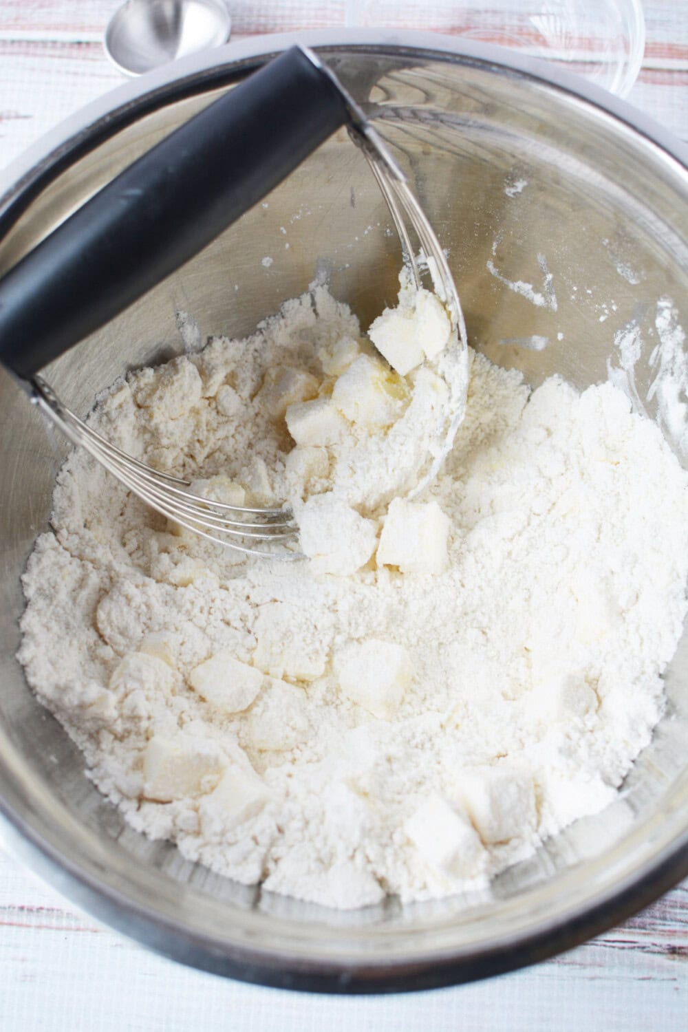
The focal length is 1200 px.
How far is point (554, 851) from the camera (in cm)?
25.6
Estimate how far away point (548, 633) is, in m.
0.290
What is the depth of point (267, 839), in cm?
25.3
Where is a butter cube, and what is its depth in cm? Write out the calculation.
Position in the image: (411, 330)
Opposite edges: (384, 357), (439, 301)
Size in the image = √((439 − 384)² + (357 − 301)²) = 78 px
Real size ≈ 2.0 cm
Depth = focal length × real size / size in the image = 1200 × 2.0 / 78 = 30.8 cm
